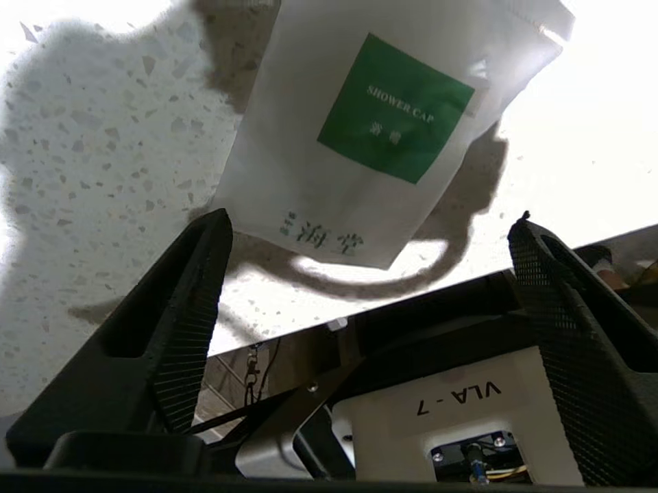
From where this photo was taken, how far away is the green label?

10.5cm

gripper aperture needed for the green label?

2.8cm

